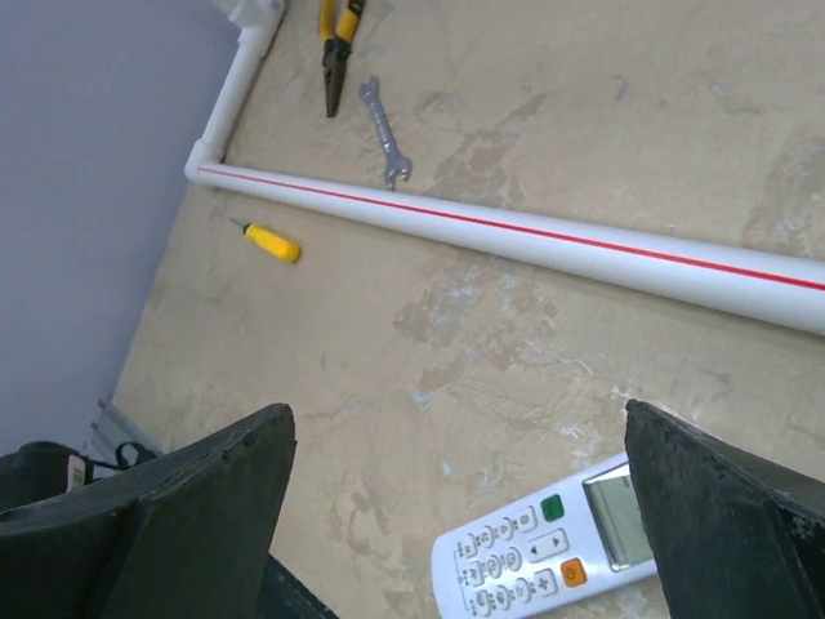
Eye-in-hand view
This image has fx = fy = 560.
Input: Determine whether the glossy white plastic remote control at (557, 547) is positioned to the right of the gripper in the frame.
Output: yes
